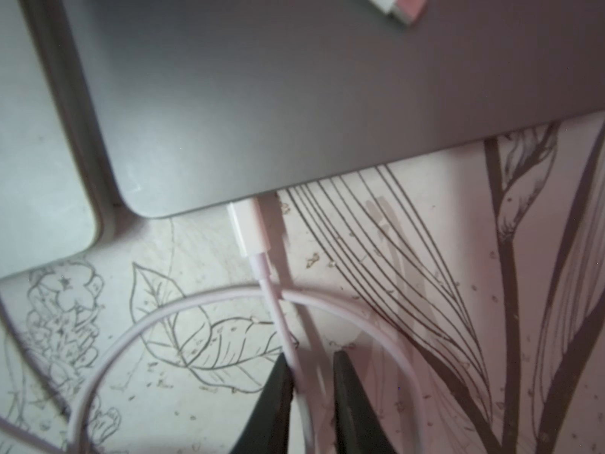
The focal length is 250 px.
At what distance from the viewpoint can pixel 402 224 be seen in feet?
0.302

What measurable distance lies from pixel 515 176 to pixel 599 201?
34 millimetres

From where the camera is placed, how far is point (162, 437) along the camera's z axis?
0.104 m

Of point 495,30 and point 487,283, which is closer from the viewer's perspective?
point 495,30

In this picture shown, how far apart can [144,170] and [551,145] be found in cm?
13.9

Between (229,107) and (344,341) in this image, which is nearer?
(229,107)

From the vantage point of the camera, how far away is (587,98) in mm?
75

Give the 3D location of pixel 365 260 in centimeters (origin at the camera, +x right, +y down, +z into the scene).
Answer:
(2.3, 1.1, 9.4)

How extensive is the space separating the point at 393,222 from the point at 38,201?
11.4cm

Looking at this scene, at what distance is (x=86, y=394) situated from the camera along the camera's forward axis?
0.333 ft

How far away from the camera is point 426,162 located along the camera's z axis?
0.292 ft

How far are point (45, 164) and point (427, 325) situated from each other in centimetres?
13.6

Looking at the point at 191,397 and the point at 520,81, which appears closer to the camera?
the point at 520,81

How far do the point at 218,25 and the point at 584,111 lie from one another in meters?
0.114

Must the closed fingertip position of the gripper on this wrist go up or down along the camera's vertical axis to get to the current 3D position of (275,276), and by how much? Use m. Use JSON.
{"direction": "up", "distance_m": 0.032}

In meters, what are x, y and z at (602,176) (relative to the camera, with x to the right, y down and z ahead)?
(0.110, -0.017, 0.089)

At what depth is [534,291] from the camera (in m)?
0.094

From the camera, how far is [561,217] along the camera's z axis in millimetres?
91

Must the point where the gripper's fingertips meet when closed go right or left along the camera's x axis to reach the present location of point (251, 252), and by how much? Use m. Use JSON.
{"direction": "left", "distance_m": 0.021}

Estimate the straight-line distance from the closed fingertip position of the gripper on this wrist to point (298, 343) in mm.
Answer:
10

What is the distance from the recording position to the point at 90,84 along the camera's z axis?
7.8 centimetres

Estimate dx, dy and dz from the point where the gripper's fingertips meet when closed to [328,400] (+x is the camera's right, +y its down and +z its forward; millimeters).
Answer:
(6, 14, 5)

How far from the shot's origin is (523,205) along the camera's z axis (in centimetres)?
9.1

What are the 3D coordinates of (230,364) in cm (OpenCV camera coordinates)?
(-2.7, 4.9, 9.9)

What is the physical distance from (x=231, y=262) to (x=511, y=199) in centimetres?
10.5
